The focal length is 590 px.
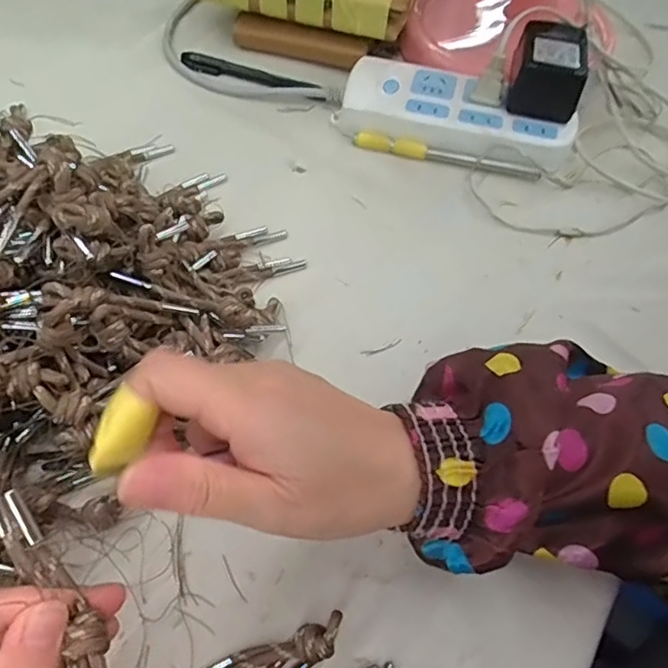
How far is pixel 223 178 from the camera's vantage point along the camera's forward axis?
0.45 metres

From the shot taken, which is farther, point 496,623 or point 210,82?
point 210,82

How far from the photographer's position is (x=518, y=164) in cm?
45.5

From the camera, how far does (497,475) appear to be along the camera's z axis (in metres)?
0.23

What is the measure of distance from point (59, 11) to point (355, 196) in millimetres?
297

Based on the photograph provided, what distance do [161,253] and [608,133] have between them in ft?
1.21

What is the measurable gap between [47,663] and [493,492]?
6.66 inches

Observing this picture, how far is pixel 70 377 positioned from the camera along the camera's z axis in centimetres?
30.3

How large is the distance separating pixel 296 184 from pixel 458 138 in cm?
13.1

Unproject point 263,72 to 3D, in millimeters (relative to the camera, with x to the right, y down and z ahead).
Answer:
(-63, -233, 529)

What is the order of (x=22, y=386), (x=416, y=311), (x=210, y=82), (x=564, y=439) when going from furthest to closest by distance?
(x=210, y=82)
(x=416, y=311)
(x=22, y=386)
(x=564, y=439)

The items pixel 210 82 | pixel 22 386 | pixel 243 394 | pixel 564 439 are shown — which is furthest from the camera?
pixel 210 82

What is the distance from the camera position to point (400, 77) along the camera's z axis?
1.606 feet

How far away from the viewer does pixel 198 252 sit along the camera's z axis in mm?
384

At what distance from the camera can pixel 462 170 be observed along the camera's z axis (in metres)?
0.46

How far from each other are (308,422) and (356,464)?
24 mm

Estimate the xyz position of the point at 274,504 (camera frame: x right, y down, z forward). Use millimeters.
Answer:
(-21, 60, 207)

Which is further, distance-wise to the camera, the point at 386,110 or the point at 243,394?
the point at 386,110

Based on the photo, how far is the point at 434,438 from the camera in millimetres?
233

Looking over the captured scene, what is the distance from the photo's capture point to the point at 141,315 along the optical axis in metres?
0.33

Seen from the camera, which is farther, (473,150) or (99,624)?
(473,150)

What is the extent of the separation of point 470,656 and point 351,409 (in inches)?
5.61

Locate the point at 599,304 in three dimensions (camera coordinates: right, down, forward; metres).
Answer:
(0.180, -0.020, 0.401)
